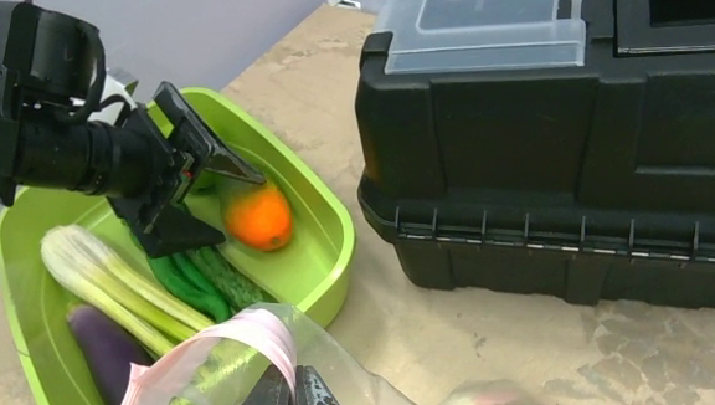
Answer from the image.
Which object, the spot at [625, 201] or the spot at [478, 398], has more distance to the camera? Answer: spot at [478, 398]
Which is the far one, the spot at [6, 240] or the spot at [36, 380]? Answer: spot at [6, 240]
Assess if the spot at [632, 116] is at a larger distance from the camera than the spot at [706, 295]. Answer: Nope
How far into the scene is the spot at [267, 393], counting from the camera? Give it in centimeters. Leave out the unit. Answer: 11.0
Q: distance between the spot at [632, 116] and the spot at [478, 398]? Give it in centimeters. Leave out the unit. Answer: 21.6
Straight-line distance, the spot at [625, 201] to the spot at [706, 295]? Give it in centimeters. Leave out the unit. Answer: 12.0
